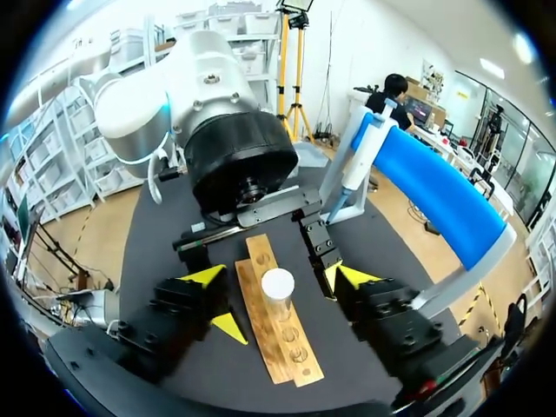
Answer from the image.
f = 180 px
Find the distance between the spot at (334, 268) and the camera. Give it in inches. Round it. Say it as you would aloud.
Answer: Six inches
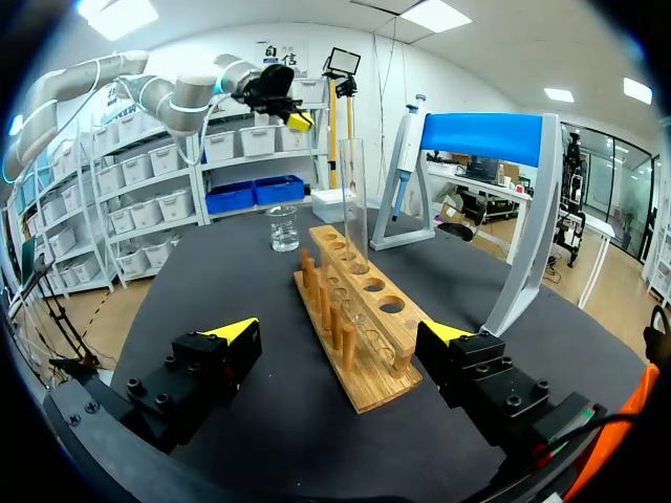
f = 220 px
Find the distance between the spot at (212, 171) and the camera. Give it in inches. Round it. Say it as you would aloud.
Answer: Seventy-six inches
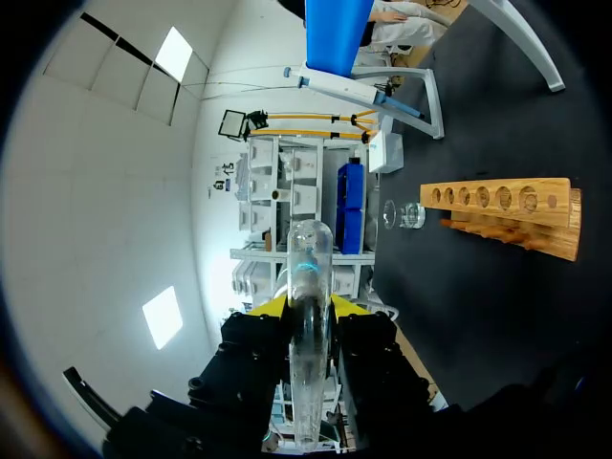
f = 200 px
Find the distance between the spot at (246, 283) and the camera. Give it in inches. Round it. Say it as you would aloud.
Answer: Seventy-eight inches
